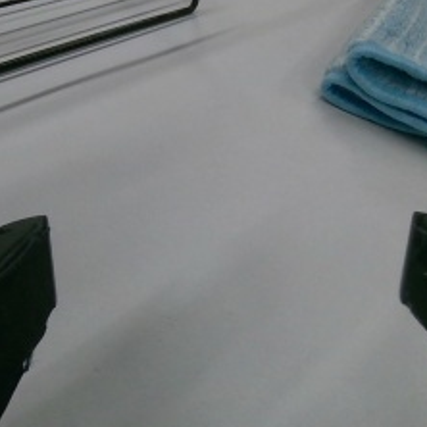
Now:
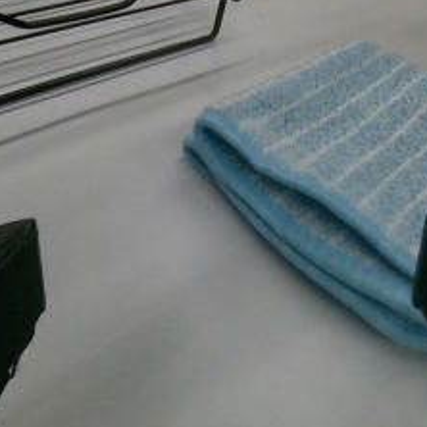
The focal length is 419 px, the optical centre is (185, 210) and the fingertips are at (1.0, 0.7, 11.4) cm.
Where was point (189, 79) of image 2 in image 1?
[170, 51]
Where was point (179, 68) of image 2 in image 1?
[159, 40]
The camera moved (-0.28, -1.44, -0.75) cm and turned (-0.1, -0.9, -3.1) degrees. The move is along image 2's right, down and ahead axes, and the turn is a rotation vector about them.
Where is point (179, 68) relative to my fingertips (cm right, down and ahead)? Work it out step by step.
Match in image 1: (159, 40)
Lens distortion: small
Corrected for the turn = (159, 40) rotated by (0.1, 0.9, 3.1) degrees = (175, 38)
Disparity in y = 38 − 68 = -30 px
Pixels from centre = 38 − 210 = -172 px
Depth = (focal length × move down − pixels from centre × move ahead) / disparity = (419 × (-1.44) − (-172) × (-0.75)) / (-30) = (-603.36 − 129) / (-30) = -732.36 / (-30) = 24.4 cm
Right of the camera = (x − centre x) × depth / focal length = (179 − 185) × 24.4 / 419 = -0.3 cm
Down from the camera = (y − centre y) × depth / focal length = (68 − 210) × 24.4 / 419 = -8.3 cm
Offset = (right, down, depth) − fingertips = (-0.3, -8.3, 24.4) − (1.0, 0.7, 11.4) = (-1.3, -9.0, 13.0) cm
Between the fingers? no
